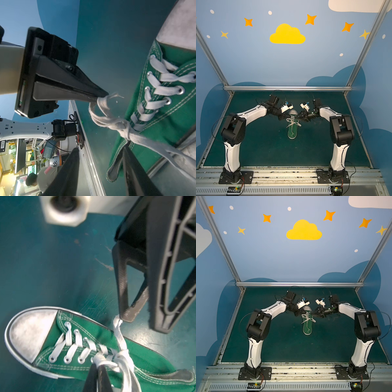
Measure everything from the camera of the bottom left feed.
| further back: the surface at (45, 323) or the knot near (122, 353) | the surface at (45, 323) |
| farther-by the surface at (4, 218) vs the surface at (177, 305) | 7.5 inches |
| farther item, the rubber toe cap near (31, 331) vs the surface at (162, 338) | the surface at (162, 338) |
